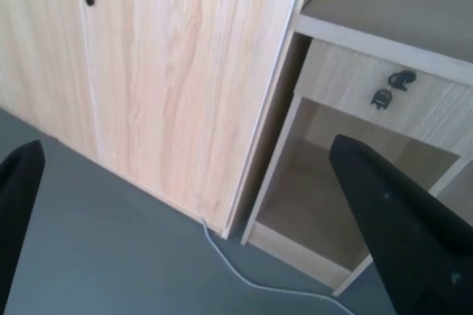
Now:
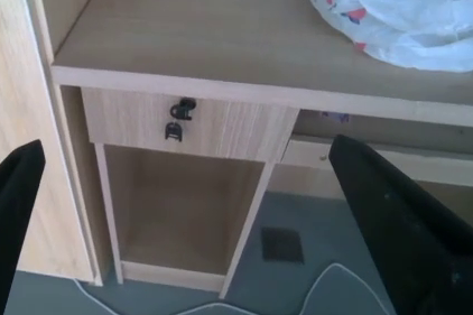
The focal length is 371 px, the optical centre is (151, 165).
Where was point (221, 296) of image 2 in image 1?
[335, 293]
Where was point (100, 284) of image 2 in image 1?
[225, 237]
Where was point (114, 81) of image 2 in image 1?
[350, 38]
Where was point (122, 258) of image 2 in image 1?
[257, 219]
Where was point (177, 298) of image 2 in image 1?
[291, 277]
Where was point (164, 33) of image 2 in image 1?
[403, 12]
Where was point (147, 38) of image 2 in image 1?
[386, 13]
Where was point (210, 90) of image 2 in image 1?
[440, 66]
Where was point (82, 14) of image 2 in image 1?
out of view
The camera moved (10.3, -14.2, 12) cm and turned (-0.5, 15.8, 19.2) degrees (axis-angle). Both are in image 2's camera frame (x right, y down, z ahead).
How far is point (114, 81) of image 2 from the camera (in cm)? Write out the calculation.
Same point in image 1: (350, 38)
Lens distortion: small
Corrected for the turn = (350, 38) rotated by (0.5, -15.8, -19.2) degrees = (188, 8)
Shift in x = 188 - 114 = 74 px
Pixels from centre = 188 - 151 = 37 px
Depth = (focal length * move right - pixels from centre * move ahead) / shift = (371 * 10.3 - 37 * 12) / 74 = (3821.3 - 444) / 74 = 3377.3 / 74 = 45.6 cm
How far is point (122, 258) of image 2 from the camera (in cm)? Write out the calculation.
Same point in image 1: (257, 219)
Lens distortion: small
Corrected for the turn = (257, 219) rotated by (0.5, -15.8, -19.2) degrees = (164, 194)
Shift in y = 194 - 258 = -64 px
Pixels from centre = 194 - 165 = 29 px
Depth = (focal length * move down - pixels from centre * move ahead) / shift = (371 * (-14.2) - 29 * 12) / (-64) = (-5268.2 - 348) / (-64) = -5616.2 / (-64) = 87.8 cm
